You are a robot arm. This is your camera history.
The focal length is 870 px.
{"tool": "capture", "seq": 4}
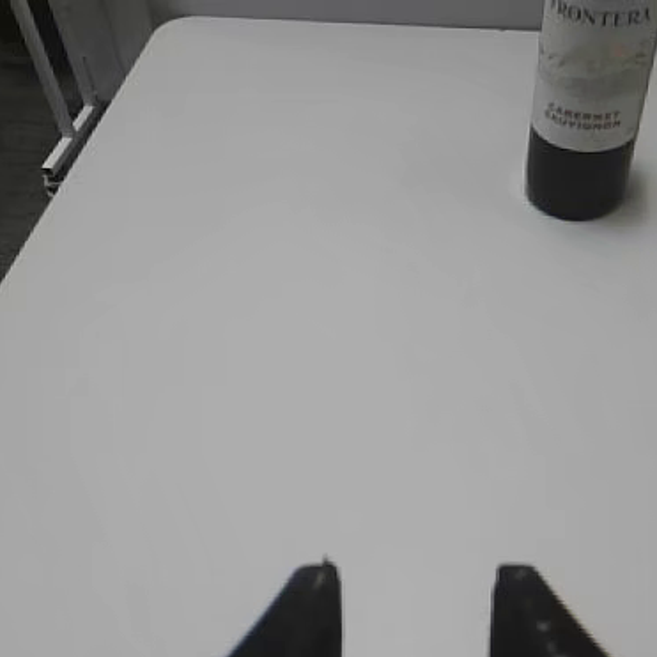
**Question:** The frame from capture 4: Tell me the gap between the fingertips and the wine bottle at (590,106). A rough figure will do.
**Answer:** ~39 cm.

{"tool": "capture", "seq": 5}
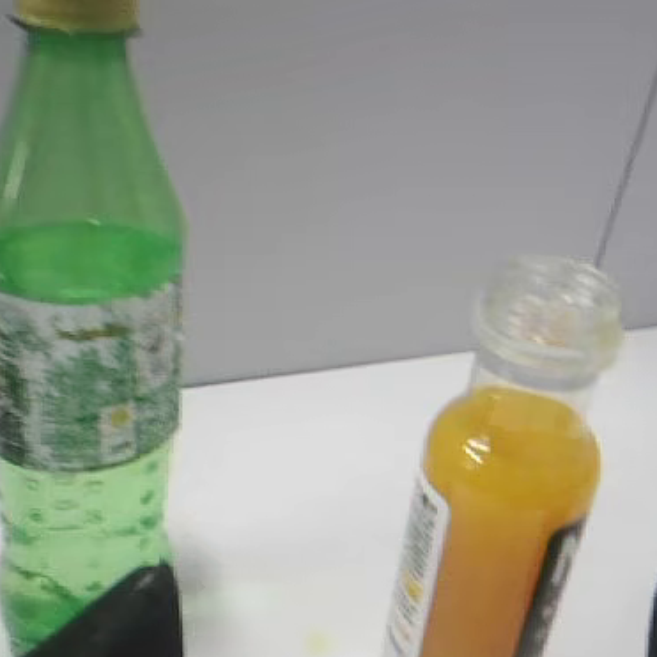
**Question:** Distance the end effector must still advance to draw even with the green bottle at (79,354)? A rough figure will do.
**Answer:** ~14 cm.

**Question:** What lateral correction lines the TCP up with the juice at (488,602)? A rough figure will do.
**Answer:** 2 cm to the right.

